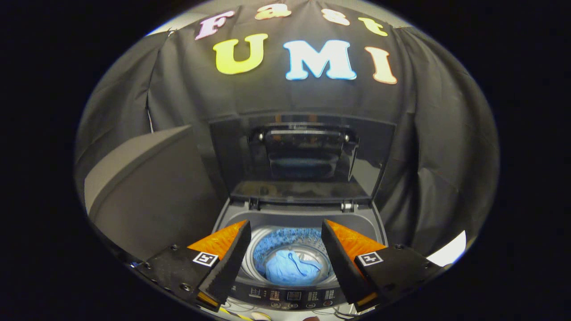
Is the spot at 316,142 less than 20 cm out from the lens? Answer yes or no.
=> No
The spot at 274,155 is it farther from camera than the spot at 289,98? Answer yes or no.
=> No
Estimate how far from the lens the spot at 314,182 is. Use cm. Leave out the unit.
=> 30.4
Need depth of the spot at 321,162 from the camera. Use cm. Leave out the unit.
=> 27.2
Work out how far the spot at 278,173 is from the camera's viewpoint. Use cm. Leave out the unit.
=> 29.8
